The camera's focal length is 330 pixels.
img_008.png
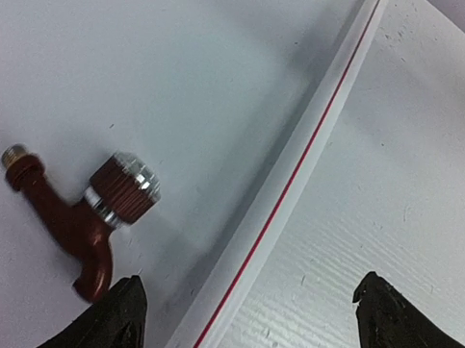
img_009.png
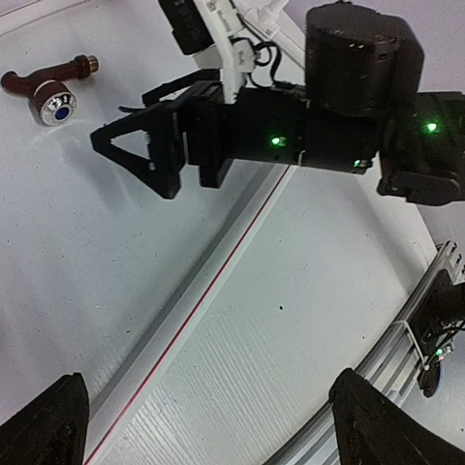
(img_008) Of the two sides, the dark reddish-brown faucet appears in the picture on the left.
